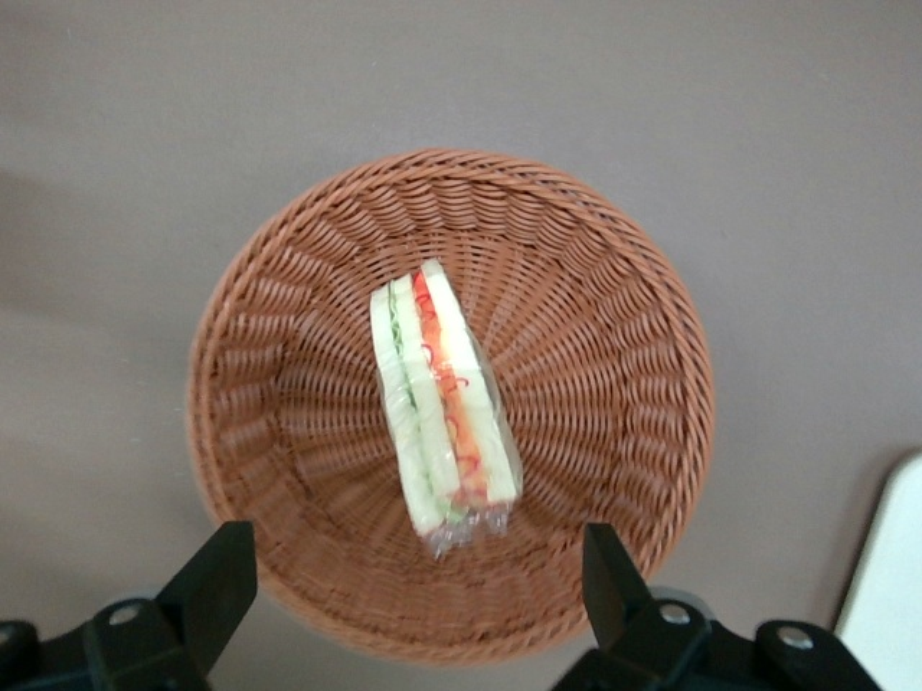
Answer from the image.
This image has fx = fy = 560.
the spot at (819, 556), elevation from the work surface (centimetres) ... 0.0
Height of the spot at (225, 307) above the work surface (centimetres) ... 5.4
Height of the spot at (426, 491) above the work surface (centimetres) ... 10.9
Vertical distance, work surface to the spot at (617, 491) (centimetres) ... 2.3
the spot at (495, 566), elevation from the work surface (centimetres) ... 1.8
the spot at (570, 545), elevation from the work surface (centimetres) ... 2.4
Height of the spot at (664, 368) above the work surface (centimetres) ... 4.4
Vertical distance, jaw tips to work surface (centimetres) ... 20.0
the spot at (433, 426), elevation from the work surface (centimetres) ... 10.3
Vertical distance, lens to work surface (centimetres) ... 35.6
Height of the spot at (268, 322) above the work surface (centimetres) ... 2.7
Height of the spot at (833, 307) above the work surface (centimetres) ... 0.0
